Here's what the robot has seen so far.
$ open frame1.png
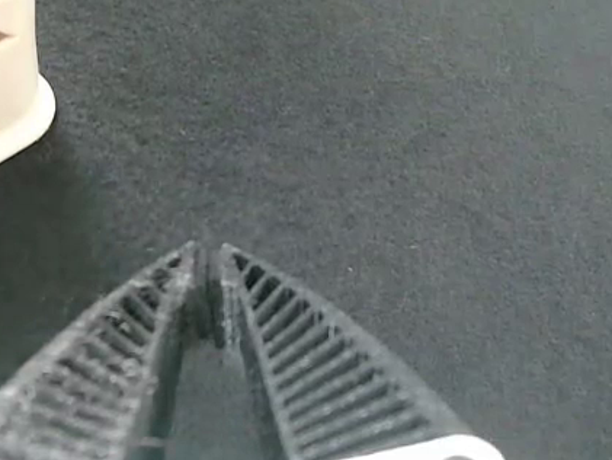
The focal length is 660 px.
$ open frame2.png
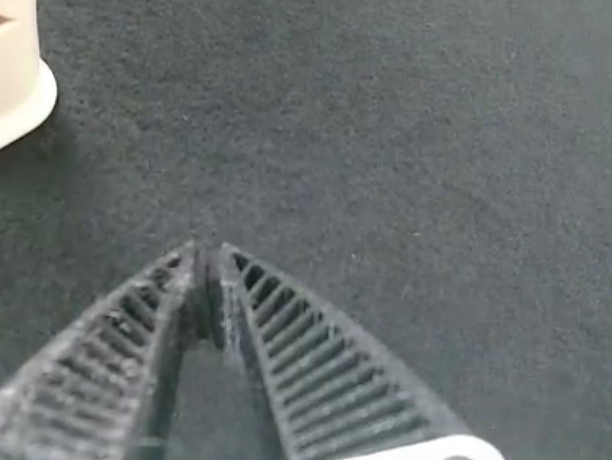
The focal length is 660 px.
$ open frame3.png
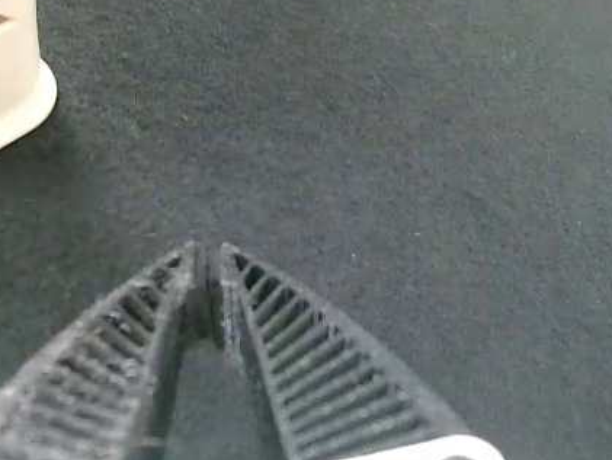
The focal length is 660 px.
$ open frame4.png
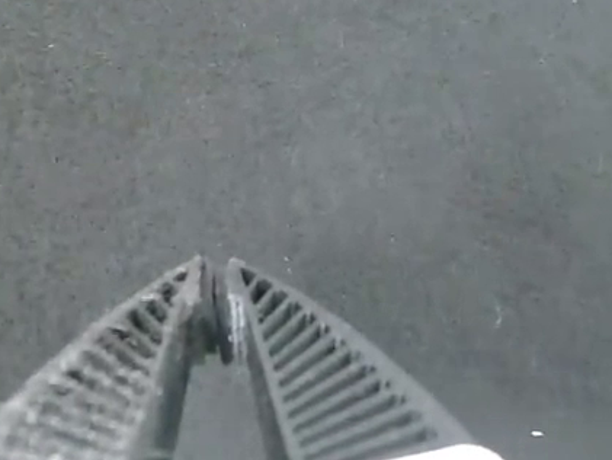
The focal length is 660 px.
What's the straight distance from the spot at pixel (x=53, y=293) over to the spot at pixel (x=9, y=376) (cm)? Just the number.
2.3
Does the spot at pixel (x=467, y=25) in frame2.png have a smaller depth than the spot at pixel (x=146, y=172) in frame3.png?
no
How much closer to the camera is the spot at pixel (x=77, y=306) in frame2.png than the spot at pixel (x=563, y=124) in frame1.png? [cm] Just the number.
9.3
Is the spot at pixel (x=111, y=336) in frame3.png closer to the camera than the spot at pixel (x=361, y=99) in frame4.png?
yes
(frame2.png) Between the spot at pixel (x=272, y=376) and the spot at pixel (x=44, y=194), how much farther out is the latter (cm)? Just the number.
9.0
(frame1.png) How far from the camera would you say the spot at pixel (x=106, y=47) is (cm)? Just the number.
22.9
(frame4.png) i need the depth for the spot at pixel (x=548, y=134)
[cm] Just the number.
21.9
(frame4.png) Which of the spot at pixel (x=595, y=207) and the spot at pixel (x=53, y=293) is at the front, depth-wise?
spot at pixel (x=53, y=293)
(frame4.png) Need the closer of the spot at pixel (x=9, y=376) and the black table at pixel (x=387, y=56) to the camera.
spot at pixel (x=9, y=376)
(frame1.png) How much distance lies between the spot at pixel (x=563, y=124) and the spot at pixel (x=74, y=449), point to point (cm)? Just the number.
23.8
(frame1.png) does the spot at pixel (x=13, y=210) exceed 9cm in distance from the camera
yes
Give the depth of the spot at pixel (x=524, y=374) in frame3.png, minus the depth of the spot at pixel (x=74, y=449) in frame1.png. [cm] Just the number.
12.0
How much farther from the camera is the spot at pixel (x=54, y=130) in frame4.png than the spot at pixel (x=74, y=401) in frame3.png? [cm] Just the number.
10.0
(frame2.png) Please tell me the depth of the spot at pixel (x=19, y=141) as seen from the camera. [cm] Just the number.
19.7
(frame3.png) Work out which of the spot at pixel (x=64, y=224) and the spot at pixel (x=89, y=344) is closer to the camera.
spot at pixel (x=89, y=344)
